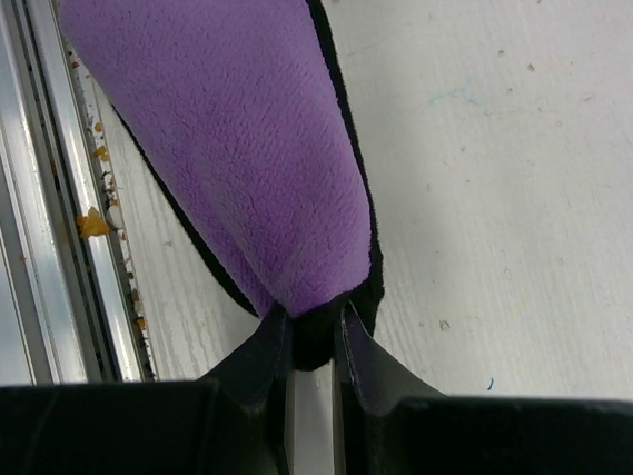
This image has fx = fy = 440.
**Question:** Tell me the distance from the camera to the surface at (x=621, y=392). Answer in m. Return JSON.
**Answer:** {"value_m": 0.181}

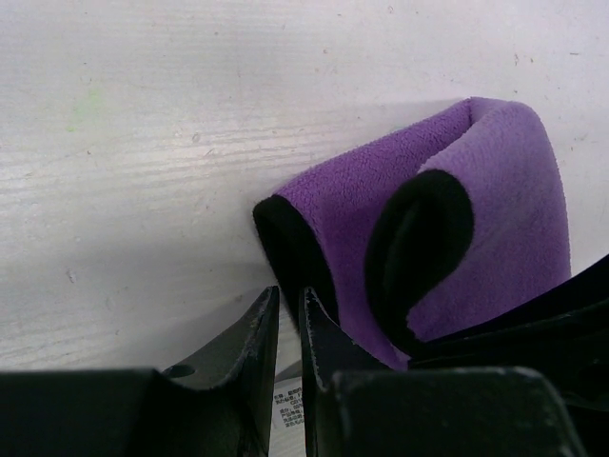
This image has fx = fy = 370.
**Question:** Tell me the distance from the camera to the surface at (x=36, y=17). Answer in m. Return JSON.
**Answer:** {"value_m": 0.124}

